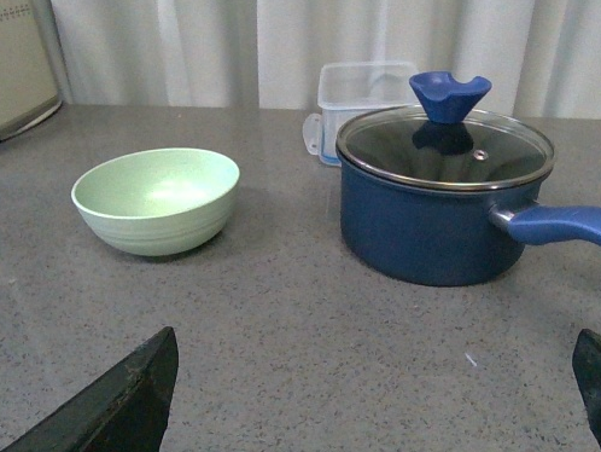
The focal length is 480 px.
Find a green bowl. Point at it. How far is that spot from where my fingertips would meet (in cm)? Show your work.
Where the fingertips would meet: at (365, 341), depth ≈ 10.0 cm
Green bowl: at (159, 202), depth ≈ 44.6 cm
Forward = object depth - fingertip depth = 44.6 - 10.0 = 34.6 cm
Right of the fingertips ≈ -16.4 cm
Down from the fingertips ≈ -5.1 cm
Total distance = sqrt(forward^2 + right^2 + down^2) = sqrt(34.6^2 + (-16.4)^2 + (-5.1)^2) = 38.6 cm
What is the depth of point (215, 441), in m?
0.248
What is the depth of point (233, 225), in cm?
43.6
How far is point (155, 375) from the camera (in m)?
0.087
